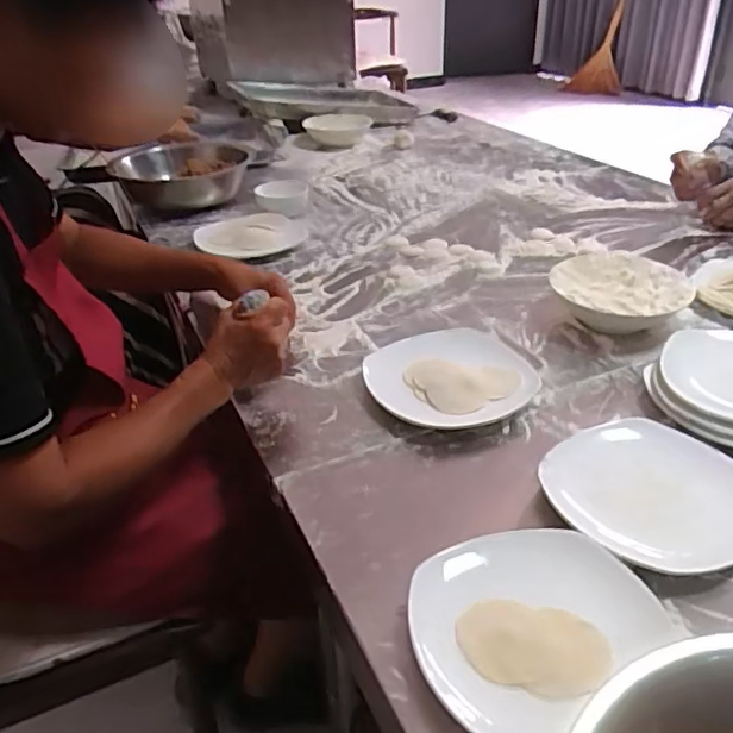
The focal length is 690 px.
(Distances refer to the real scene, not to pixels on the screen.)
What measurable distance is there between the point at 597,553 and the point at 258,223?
859mm

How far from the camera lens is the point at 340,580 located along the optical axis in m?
0.558

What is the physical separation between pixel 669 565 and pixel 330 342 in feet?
1.549

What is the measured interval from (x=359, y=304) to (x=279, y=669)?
0.558m

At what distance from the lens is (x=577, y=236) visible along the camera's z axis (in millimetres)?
1122

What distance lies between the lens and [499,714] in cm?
43.5

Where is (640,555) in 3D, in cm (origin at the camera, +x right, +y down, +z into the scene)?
(21.5, 14.8, 53.7)

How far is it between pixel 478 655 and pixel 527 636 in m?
0.040

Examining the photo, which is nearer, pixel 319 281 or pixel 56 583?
pixel 56 583

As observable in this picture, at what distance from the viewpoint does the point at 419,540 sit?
1.920ft

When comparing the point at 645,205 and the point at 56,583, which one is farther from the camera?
the point at 645,205

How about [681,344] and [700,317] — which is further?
[700,317]

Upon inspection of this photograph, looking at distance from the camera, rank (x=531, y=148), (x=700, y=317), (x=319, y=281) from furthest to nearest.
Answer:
(x=531, y=148) > (x=319, y=281) > (x=700, y=317)

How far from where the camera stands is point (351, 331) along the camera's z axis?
2.911 feet

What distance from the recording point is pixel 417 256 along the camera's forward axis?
106.8cm

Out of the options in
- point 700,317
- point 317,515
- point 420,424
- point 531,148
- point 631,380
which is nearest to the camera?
point 317,515

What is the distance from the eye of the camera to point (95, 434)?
0.607m

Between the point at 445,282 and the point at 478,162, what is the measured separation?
23.85 inches

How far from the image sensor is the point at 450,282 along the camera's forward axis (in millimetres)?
997

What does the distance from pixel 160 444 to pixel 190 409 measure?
4.7cm

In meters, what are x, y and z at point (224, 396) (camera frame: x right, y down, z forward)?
(-0.145, 0.031, 0.701)

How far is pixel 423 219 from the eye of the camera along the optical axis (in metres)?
1.229

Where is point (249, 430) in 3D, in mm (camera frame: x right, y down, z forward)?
(-123, 67, 722)
